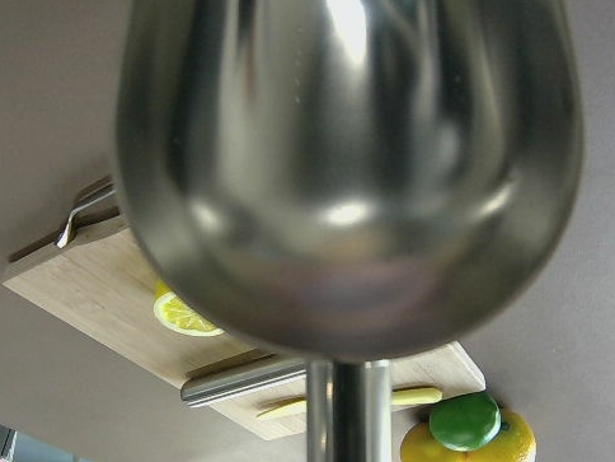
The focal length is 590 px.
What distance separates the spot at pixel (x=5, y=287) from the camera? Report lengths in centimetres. 44 cm.
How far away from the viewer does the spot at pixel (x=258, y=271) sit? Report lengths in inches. 4 in.
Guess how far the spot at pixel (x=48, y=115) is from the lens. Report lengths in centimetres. 32 cm.
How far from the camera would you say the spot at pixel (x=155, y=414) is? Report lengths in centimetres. 60 cm.
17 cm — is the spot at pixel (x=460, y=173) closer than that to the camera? Yes.
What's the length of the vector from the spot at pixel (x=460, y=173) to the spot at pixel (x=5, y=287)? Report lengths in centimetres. 41 cm.
